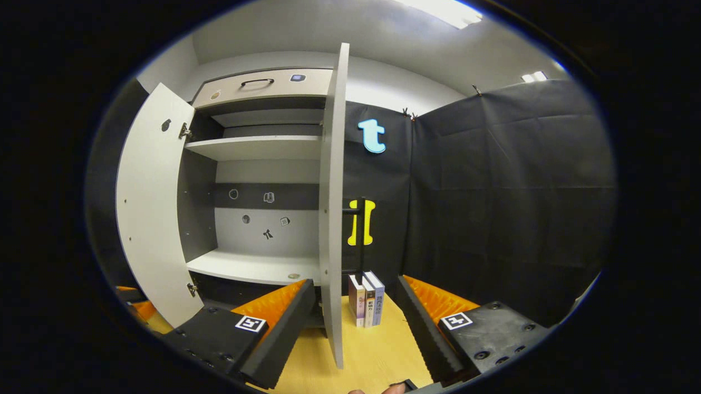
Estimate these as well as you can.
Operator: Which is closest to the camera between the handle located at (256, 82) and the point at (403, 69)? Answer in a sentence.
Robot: The handle located at (256, 82) is closest.
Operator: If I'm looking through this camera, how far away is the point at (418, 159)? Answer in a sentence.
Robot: It's roughly 1.201 m from the lens.
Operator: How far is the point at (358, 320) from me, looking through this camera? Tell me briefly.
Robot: About 0.557 m from the camera.
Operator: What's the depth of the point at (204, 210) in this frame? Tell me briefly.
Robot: Depth: 0.541 m.
